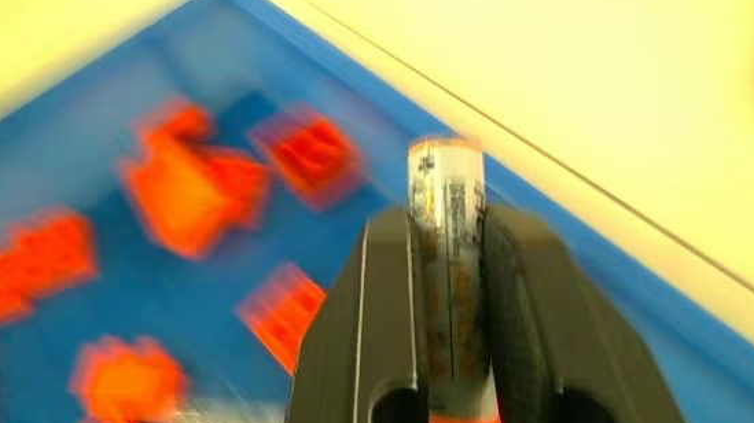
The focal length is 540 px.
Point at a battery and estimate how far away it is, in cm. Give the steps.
Pixel: (447, 168)
Opposite edges: (444, 139), (457, 417)
Span in the image = √((457 - 444)² + (417 - 139)²) = 278 px
Actual span ≈ 4.5 cm
Distance = focal length × actual span / span in the image = 540 × 4.5 / 278 = 8.7 cm
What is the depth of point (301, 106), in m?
0.253
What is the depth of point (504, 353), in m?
0.074
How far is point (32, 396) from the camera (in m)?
0.212
